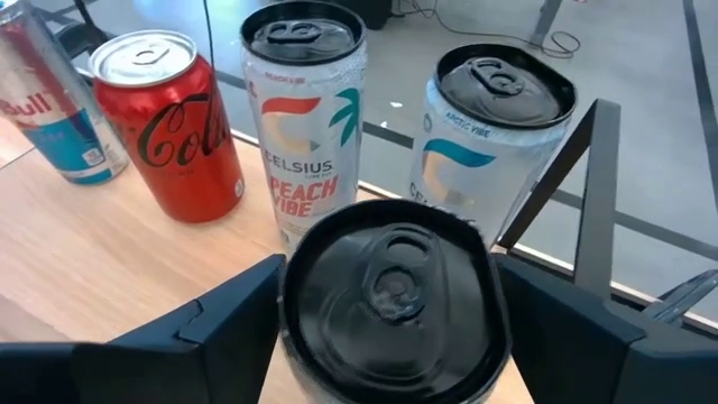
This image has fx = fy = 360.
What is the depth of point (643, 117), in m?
1.855
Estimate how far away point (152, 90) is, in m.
0.188
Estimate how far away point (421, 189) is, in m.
0.165
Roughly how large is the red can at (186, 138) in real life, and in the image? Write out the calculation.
Real size ≈ 12.7 cm
Edge pixels: (125, 35), (229, 210)
Apparent size = √((229 − 125)² + (210 − 35)²) = 204 px
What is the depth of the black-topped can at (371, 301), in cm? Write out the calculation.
Real size ≈ 5.5 cm
Edge pixels: (278, 301), (504, 301)
Apparent size = 504 − 278 = 226 px
Depth = focal length × real size / apparent size = 360 × 5.5 / 226 = 8.8 cm
